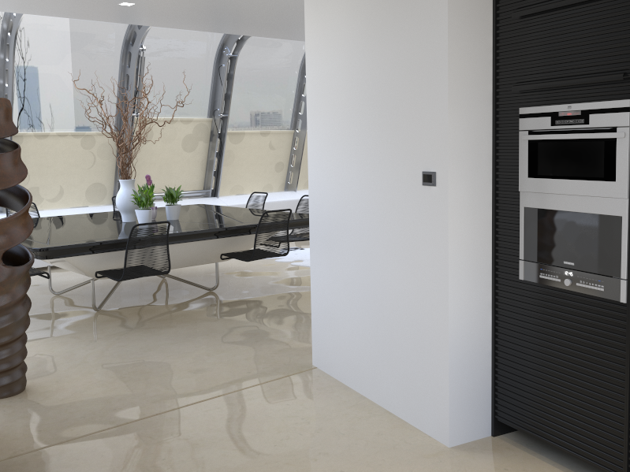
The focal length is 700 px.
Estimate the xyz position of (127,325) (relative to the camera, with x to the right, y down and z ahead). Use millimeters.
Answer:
(-1601, 766, 5964)

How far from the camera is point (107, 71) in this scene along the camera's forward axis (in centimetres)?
905

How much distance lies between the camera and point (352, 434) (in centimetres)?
367

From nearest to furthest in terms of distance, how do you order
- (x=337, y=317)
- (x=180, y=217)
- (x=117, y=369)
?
(x=337, y=317), (x=117, y=369), (x=180, y=217)

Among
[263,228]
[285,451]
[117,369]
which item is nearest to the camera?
[285,451]

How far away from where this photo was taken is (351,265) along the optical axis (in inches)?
167

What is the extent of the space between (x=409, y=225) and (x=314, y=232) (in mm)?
1117

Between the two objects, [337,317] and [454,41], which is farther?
[337,317]

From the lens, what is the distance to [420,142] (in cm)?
350

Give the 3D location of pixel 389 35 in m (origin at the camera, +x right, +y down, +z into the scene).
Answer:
(0.39, -1.06, 3.67)

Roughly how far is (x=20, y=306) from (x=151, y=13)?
4.02 m

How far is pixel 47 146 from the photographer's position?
884 centimetres

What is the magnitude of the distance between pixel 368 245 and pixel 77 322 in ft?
10.6

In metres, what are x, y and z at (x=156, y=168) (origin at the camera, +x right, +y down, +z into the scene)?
(-2.28, -0.98, 9.99)

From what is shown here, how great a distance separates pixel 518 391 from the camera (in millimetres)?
3433

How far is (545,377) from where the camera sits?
3282mm

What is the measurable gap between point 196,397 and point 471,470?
174 centimetres

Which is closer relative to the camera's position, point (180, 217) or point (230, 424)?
point (230, 424)

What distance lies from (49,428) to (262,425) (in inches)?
46.0

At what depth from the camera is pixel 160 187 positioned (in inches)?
400

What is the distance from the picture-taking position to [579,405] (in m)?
3.12

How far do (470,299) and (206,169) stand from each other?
300 inches

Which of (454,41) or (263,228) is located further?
(263,228)
